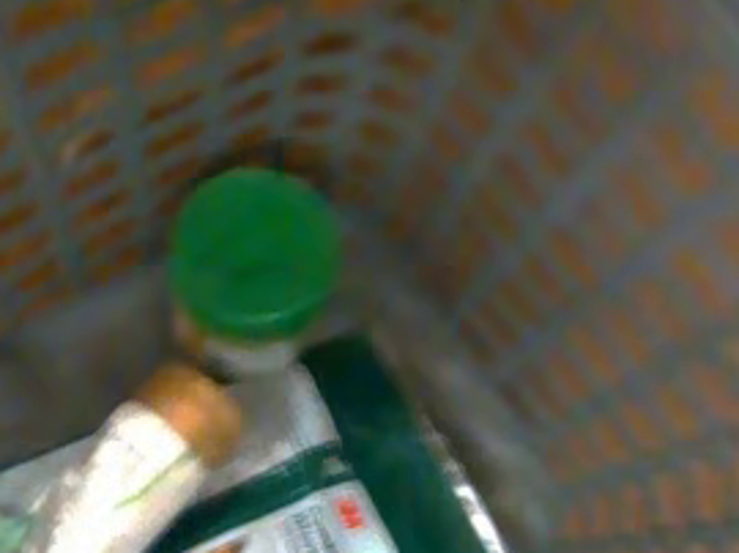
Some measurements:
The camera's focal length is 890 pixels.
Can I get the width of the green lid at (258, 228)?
6.8 centimeters.
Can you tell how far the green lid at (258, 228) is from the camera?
36.8 centimeters.
